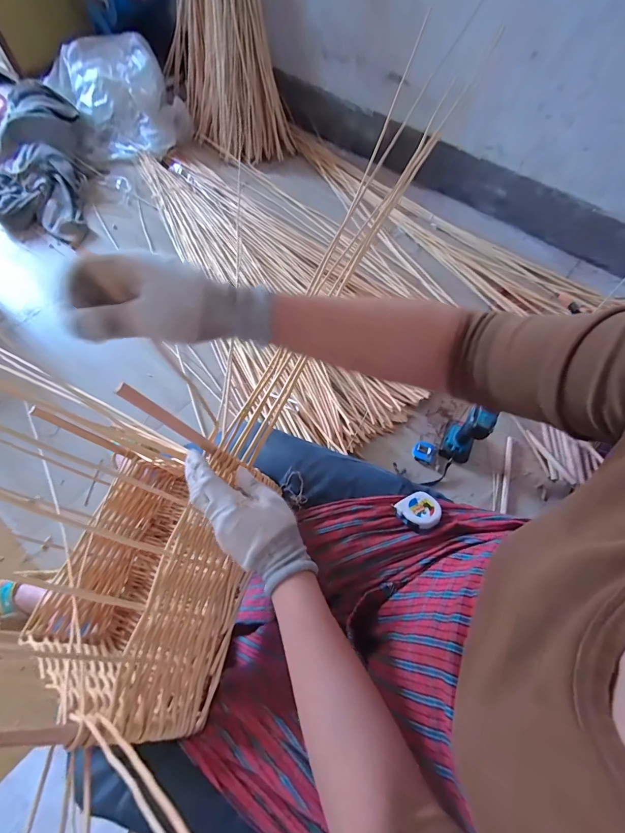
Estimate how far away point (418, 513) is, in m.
0.489
